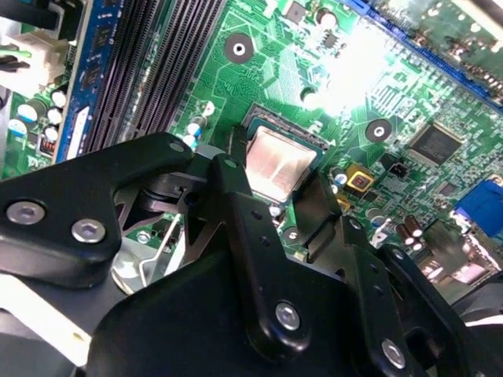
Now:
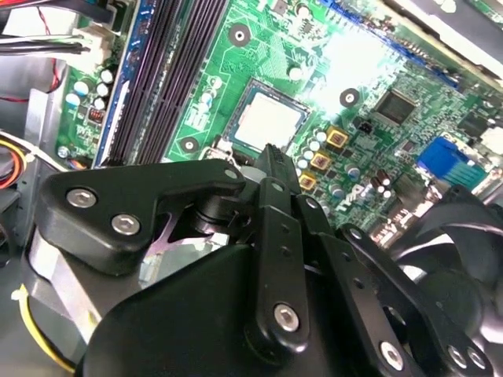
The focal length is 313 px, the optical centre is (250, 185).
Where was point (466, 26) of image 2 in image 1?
out of view
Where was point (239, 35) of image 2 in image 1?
[238, 49]
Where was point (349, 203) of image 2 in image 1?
hidden
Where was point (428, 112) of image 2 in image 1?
[476, 150]
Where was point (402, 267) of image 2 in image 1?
hidden
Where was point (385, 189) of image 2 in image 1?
[415, 241]
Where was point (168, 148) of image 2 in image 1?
hidden
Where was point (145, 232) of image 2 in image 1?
on the gripper
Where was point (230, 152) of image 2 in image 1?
hidden
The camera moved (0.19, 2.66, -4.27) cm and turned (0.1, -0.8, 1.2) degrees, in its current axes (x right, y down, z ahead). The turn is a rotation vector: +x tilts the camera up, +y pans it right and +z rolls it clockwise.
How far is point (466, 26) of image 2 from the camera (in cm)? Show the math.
Match in image 1: out of view, so can't triangulate
Estimated depth ≈ 10.5 cm
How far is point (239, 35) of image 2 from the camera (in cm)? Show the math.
Match in image 1: (238, 49)
Lens distortion: small
With the camera's turn undone = (238, 49) rotated by (-0.1, 0.8, -1.2) degrees = (240, 50)
Disparity in y = 50 − 35 = 15 px
Pixels from centre = 50 − 185 = -135 px
Depth = (focal length × move down − pixels from centre × move ahead) / disparity = (313 × 2.66 − (-135) × (-4.27)) / 15 = (832.58 − 576.45) / 15 = 256.13 / 15 = 17.1 cm
